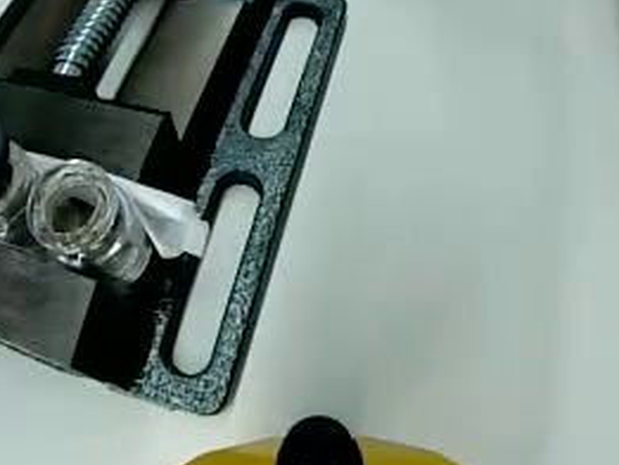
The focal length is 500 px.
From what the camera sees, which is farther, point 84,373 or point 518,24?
point 518,24

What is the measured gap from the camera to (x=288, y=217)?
0.496 ft

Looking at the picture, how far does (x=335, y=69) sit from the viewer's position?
171 millimetres

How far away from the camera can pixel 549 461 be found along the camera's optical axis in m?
0.13

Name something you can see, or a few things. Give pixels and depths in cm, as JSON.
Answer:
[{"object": "small dark round stopper", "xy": [311, 447], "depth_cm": 12.5}]

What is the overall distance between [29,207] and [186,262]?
5.4 centimetres

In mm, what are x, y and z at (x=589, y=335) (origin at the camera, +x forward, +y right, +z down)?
(144, 91, 34)

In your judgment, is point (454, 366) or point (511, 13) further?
point (511, 13)

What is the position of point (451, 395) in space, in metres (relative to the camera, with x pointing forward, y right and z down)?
(0.136, 0.041, 0.047)

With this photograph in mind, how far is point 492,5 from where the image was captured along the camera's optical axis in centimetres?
19.0

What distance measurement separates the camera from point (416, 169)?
0.16 m

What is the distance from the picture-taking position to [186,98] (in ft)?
0.44

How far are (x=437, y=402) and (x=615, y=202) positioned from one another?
0.10 meters

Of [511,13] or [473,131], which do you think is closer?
[473,131]

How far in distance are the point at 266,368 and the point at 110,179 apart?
69mm

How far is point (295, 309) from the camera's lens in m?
0.14

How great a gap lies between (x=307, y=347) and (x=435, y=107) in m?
0.09

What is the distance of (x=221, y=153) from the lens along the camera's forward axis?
0.15 m
